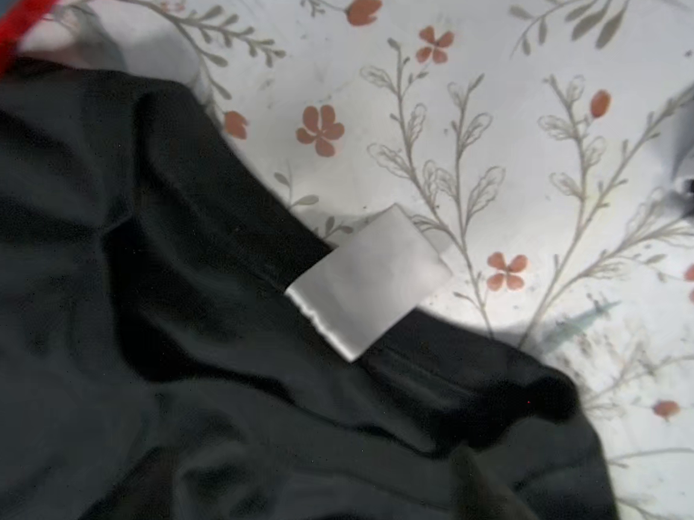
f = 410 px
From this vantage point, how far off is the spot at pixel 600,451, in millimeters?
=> approximately 151mm
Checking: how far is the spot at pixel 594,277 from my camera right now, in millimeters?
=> approximately 144mm
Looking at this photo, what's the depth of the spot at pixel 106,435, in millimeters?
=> approximately 160mm
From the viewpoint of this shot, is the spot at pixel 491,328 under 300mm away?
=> yes
